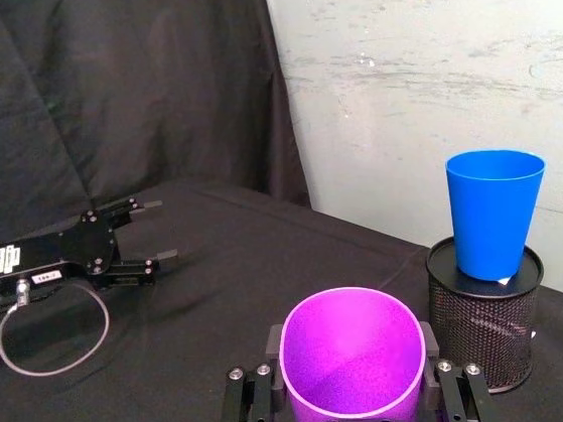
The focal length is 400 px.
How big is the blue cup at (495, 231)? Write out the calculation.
Physical size ~ 9.6 cm
Endpoints: (495, 150), (495, 280)
Size in pixels = 280 - 150 = 130 px
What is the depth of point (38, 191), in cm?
70.0
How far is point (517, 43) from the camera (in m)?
0.583
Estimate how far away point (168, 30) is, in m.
0.779
